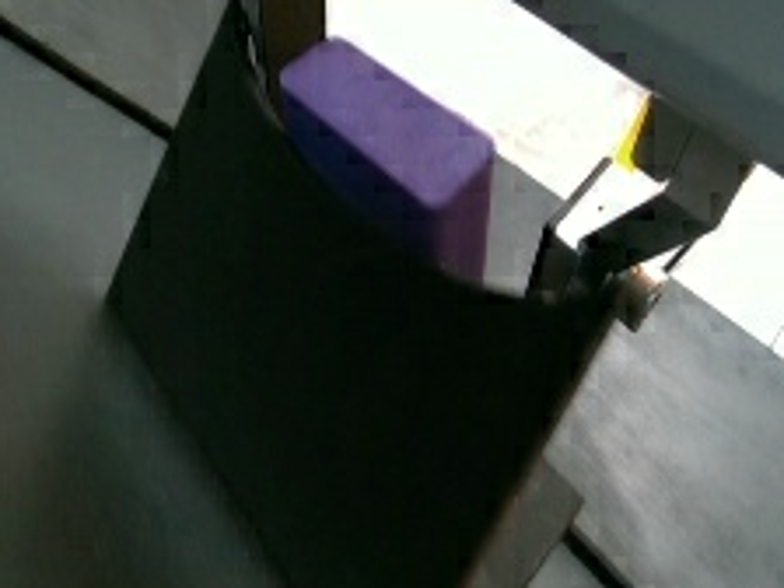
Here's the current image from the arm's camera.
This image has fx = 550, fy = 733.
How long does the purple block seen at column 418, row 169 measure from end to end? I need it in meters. 0.055 meters.
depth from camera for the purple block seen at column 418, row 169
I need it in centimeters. 11.5 centimeters.
